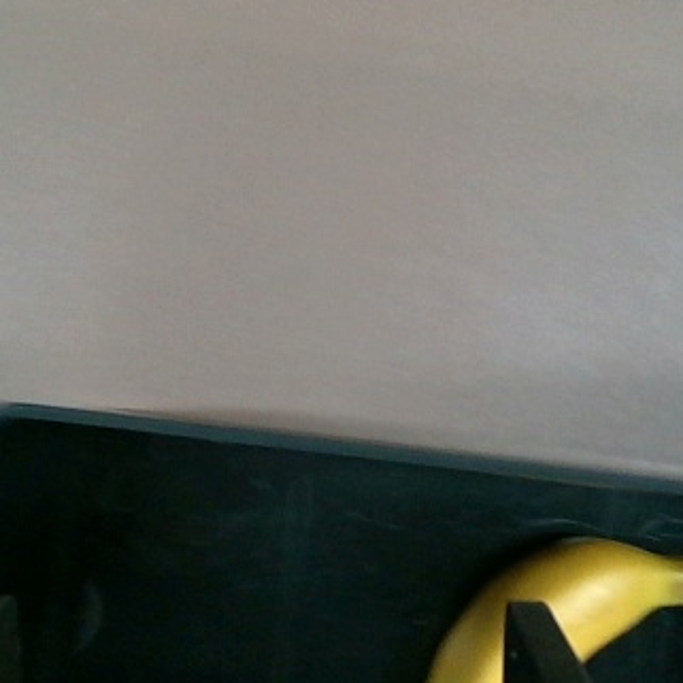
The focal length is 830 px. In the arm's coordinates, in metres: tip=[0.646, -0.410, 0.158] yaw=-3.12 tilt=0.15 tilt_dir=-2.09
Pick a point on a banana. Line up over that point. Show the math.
Banana: at (596, 586)
Going straight down, the gripper lands at: (257, 511)
Error right in the picture ≈ 0.121 m
Error up in the picture ≈ -0.027 m
Picture right, in the arm's axes = (cos(yaw), sin(yaw)) = (cos(-3.12), sin(-3.12)) = (-1.000, -0.022)
Picture up, in the arm's axes = (-sin(yaw), cos(yaw)) = (0.022, -1.000)
Move = error right · picture right + error up · picture up = 0.121 · (-1.000, -0.022) + (-0.027) · (0.022, -1.000) = (-0.122, 0.024) m
Target = tip + move = (0.646, -0.410) + (-0.122, 0.024) = (0.524, -0.386) m
Length of the move = √((-0.122)² + 0.024²) = 0.124 m
Already lined up (within 0.02 m)? 0.124 ≥ 0.02, so no
